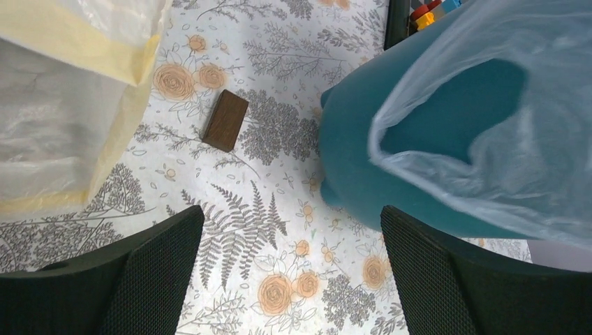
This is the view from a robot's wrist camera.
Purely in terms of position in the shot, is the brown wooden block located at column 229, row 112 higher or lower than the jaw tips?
The brown wooden block located at column 229, row 112 is higher in the shot.
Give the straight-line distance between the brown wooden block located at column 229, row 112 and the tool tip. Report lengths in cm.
Straight-line range from the fingertips to the brown wooden block located at column 229, row 112: 19.0 centimeters.
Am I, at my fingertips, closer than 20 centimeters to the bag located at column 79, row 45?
Yes.
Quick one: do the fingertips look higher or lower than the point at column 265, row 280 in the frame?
The fingertips are higher in the frame.
